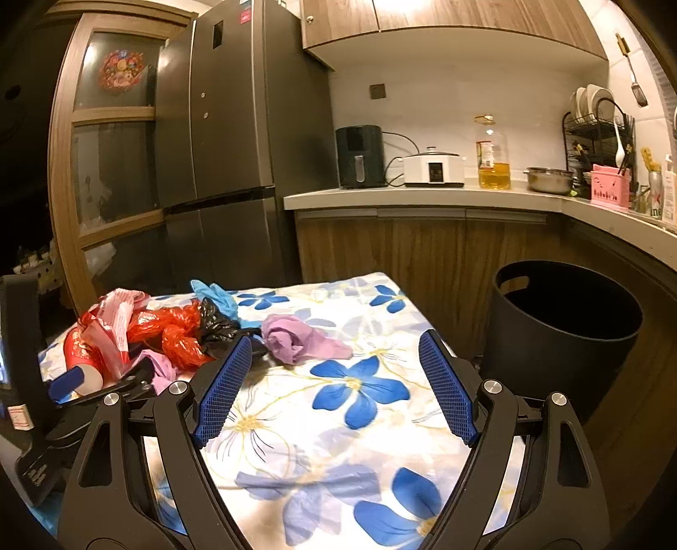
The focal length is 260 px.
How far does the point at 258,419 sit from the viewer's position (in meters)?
0.193

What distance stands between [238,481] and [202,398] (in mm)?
129

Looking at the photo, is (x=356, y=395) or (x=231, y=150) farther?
(x=231, y=150)

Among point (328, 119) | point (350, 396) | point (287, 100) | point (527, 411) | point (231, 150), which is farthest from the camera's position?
point (328, 119)

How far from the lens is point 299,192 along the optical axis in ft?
3.367

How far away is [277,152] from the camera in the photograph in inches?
34.12

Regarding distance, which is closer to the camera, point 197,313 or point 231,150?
point 197,313

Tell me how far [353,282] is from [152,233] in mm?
1213

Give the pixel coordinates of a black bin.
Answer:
[563,334]

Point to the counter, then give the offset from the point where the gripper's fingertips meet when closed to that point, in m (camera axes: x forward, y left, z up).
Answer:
[423,197], offset (0.614, -0.272, 0.260)

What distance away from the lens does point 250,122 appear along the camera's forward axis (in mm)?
741

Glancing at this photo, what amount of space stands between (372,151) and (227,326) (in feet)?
3.493

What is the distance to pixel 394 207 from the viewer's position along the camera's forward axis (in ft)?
2.642

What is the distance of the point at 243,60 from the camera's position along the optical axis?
658 millimetres

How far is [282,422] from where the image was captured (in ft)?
0.622

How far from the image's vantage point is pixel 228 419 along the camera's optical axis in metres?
0.190

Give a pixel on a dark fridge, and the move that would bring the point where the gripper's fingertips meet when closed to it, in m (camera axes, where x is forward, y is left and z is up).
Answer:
[237,148], offset (0.663, 0.346, 0.462)

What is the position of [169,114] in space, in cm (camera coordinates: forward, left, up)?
(86.7, 78.8, 73.9)

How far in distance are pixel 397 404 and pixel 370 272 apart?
71.7 cm

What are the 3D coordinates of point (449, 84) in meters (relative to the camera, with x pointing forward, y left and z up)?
(0.983, -0.595, 0.958)
